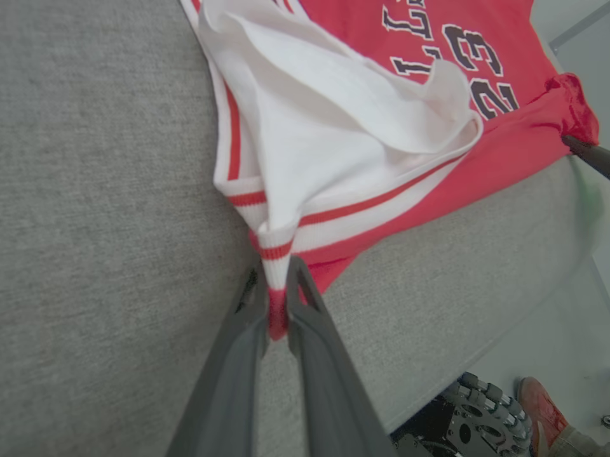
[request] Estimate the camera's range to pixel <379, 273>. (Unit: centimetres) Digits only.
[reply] 15.4
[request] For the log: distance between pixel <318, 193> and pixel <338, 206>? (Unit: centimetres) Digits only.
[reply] 1.2
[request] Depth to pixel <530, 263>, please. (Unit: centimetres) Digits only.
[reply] 24.2
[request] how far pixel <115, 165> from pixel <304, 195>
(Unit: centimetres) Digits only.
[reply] 6.3
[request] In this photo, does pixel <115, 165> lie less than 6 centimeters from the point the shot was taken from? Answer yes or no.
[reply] No.
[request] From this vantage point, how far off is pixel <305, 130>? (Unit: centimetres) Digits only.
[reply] 12.1
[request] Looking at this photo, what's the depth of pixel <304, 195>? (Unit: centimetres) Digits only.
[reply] 10.5
